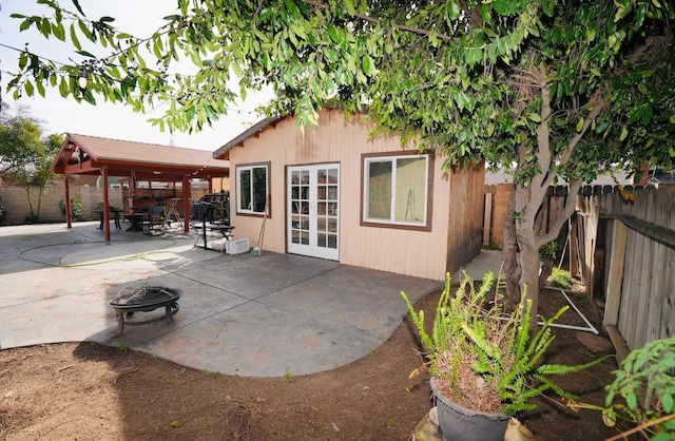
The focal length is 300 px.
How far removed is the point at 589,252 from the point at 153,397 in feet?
18.9

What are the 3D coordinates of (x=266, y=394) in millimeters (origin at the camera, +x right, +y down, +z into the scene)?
(-581, 1415, 2406)

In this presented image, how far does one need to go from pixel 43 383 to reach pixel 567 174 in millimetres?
5150

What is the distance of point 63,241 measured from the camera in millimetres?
9375

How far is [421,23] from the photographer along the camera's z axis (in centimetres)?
212

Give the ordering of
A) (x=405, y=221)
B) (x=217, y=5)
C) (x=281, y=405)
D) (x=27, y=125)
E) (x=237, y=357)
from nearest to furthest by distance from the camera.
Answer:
(x=217, y=5)
(x=281, y=405)
(x=237, y=357)
(x=405, y=221)
(x=27, y=125)

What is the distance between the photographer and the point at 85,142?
9664 millimetres

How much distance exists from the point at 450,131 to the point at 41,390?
13.1 feet

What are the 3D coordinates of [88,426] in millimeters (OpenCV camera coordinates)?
(-1742, 1440, 2061)

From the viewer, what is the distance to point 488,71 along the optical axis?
217 centimetres

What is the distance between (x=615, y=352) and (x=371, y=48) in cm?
366

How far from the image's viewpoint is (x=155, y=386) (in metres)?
2.51

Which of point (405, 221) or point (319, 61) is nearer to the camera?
point (319, 61)

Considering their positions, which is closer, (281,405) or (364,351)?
(281,405)

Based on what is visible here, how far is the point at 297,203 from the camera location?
23.8 ft

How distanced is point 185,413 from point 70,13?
260 cm

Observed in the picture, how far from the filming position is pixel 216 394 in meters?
2.41

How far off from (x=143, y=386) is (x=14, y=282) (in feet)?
16.2

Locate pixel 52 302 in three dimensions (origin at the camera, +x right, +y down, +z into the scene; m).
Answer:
(-4.17, 1.20, 4.32)

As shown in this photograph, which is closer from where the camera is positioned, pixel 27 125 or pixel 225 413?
pixel 225 413

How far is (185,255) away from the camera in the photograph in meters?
7.36

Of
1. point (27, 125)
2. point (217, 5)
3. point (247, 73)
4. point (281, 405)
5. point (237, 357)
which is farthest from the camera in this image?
point (27, 125)

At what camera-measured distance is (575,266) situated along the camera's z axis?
5.30 m
